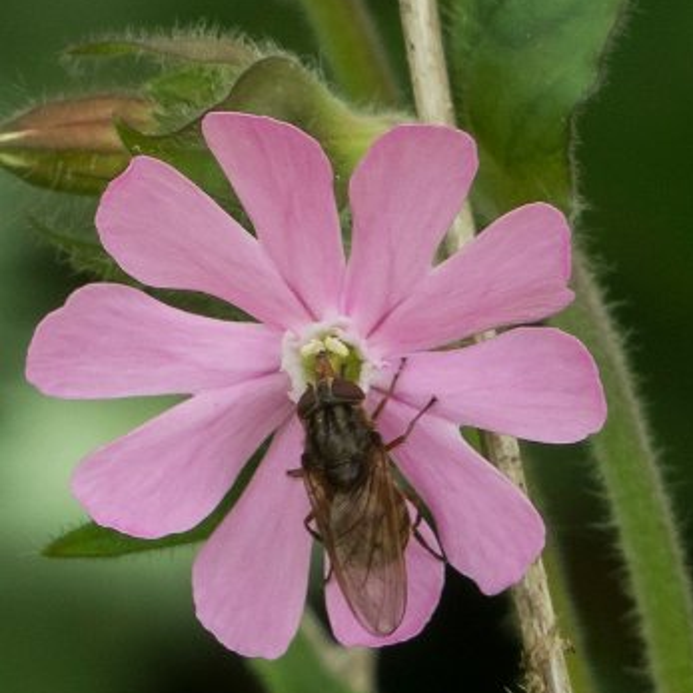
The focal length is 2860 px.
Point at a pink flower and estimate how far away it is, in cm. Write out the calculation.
Location: (280, 344)
Opposite edges: (36, 384), (576, 340)
Apparent size = √((576 - 36)² + (384 - 340)²) = 542 px
Physical size ≈ 2.1 cm
Depth = focal length · physical size / apparent size = 2860 · 2.1 / 542 = 11.1 cm
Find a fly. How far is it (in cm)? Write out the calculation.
Location: (356, 496)
Opposite edges: (326, 342), (386, 634)
Apparent size = √((386 - 326)² + (634 - 342)²) = 298 px
Physical size ≈ 1.2 cm
Depth = focal length · physical size / apparent size = 2860 · 1.2 / 298 = 11.5 cm
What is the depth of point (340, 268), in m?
0.112
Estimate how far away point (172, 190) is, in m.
0.108
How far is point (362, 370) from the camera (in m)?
0.113
